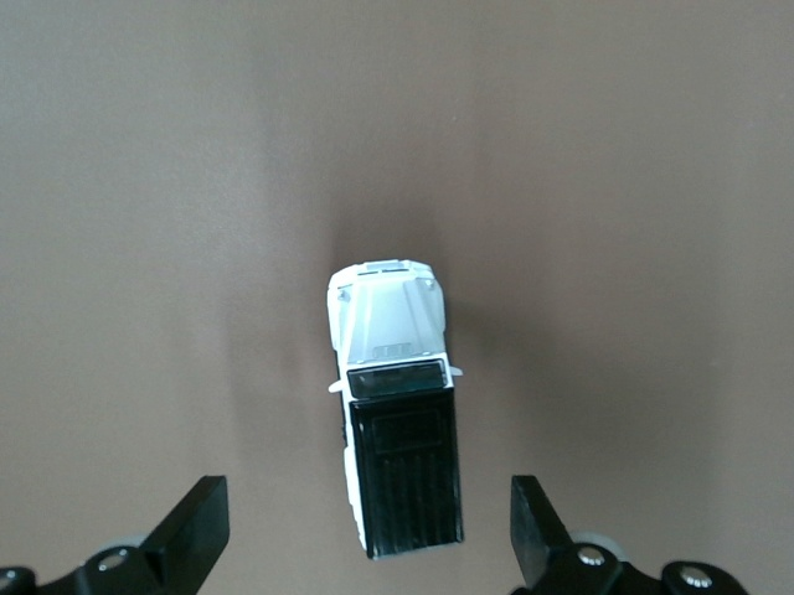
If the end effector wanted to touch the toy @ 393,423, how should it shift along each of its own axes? right by 0.8 cm, up by 1.2 cm and forward by 2.7 cm
